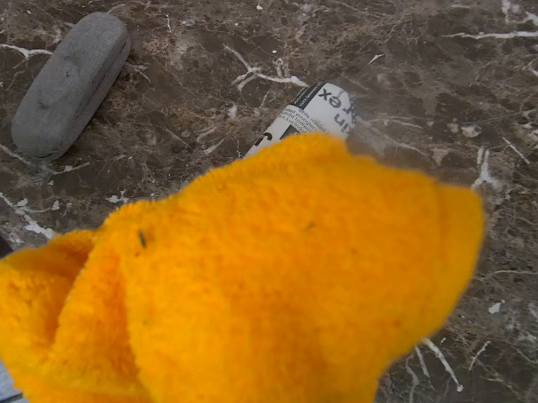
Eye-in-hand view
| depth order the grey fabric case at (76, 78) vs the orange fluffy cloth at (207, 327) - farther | The grey fabric case. |
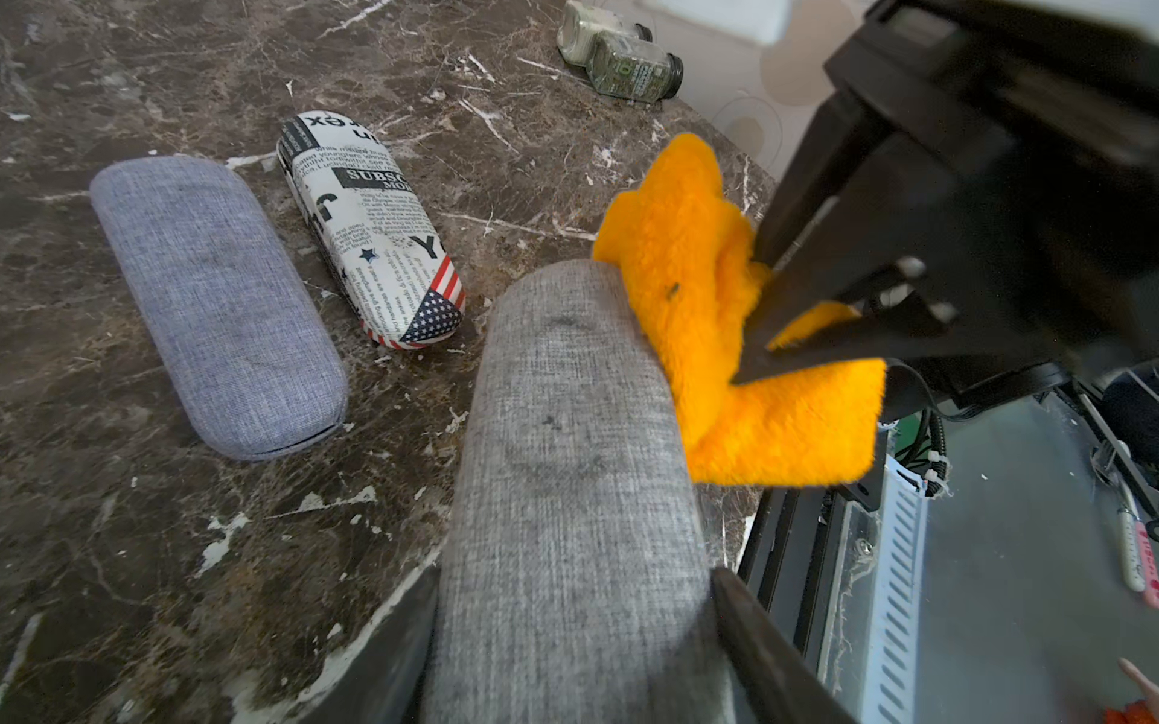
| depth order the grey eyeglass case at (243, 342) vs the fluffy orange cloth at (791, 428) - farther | The grey eyeglass case. |
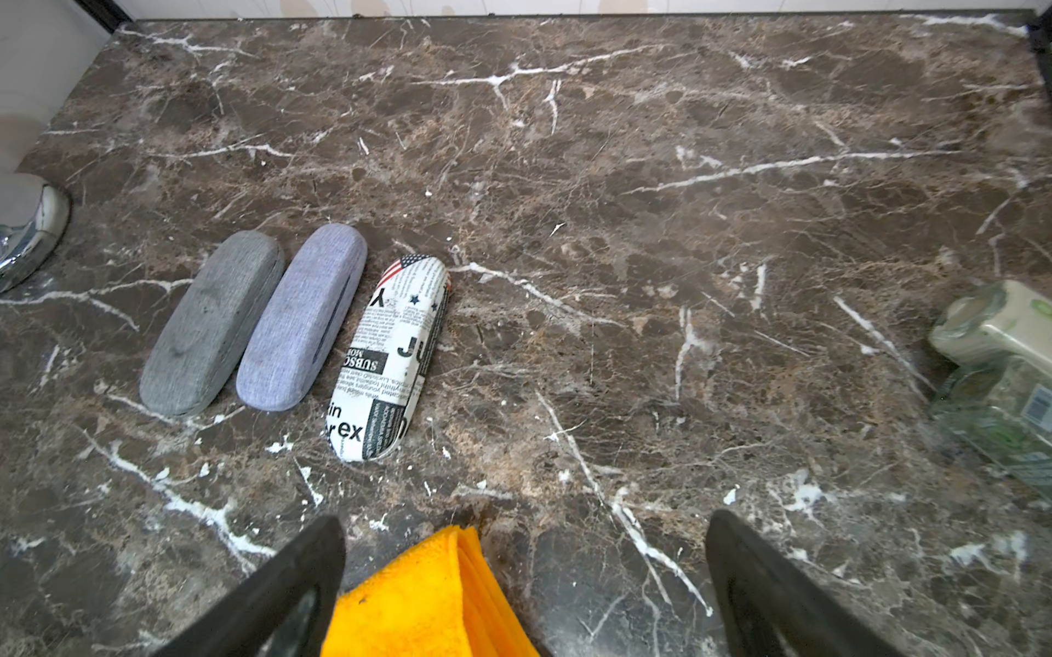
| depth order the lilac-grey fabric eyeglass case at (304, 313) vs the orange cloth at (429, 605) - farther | The lilac-grey fabric eyeglass case. |
